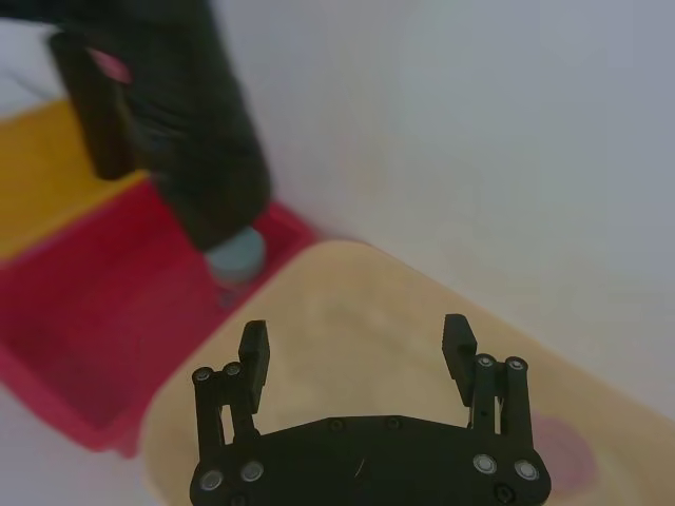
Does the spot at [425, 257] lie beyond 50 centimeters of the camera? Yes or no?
No.
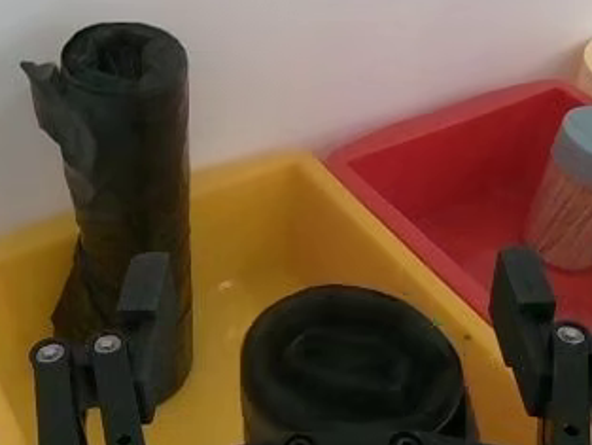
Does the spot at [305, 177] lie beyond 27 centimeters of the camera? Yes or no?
Yes.
